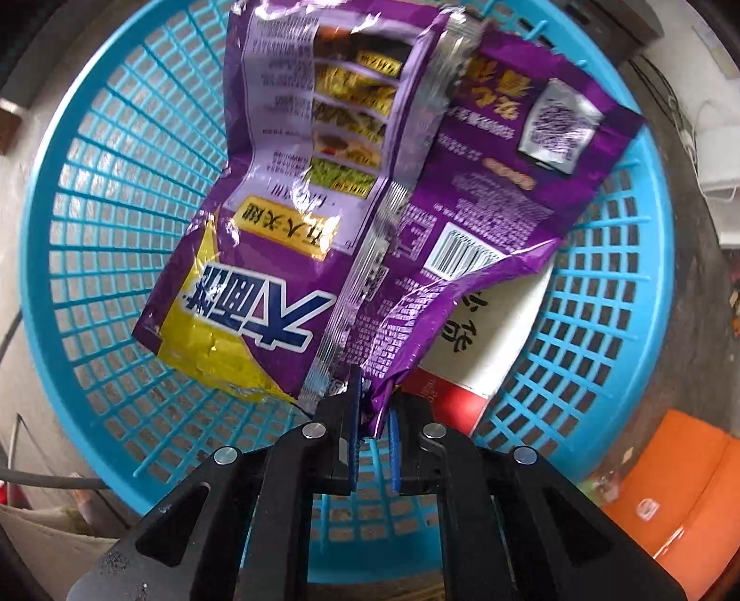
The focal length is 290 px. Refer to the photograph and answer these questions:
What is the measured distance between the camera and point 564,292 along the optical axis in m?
0.132

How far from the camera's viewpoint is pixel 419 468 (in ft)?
0.210

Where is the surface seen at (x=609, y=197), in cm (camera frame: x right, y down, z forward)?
(12.3, -5.4, 10.4)

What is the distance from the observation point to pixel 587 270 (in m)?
0.121

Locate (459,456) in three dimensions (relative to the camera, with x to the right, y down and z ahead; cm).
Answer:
(2.2, 3.8, 6.1)

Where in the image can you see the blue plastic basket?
[87, 278]

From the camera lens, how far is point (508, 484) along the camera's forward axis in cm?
5.4

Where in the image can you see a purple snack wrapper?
(370, 193)

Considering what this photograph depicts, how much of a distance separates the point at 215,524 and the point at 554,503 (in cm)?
7.5

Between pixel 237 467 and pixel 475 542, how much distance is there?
56mm

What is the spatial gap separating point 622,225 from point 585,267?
33mm

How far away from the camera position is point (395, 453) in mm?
70

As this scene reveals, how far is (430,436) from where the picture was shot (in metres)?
0.070

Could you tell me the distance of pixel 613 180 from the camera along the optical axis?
0.323 feet

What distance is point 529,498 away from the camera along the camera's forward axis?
0.045 meters

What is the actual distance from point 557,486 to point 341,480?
0.172 ft
